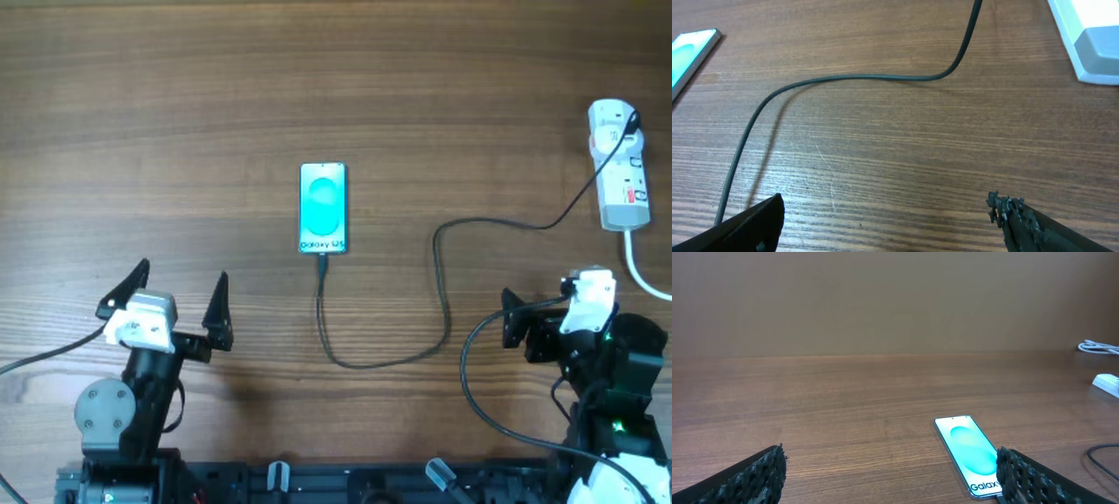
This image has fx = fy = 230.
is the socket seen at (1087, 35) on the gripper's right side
Yes.

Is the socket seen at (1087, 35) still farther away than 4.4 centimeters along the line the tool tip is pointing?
Yes.

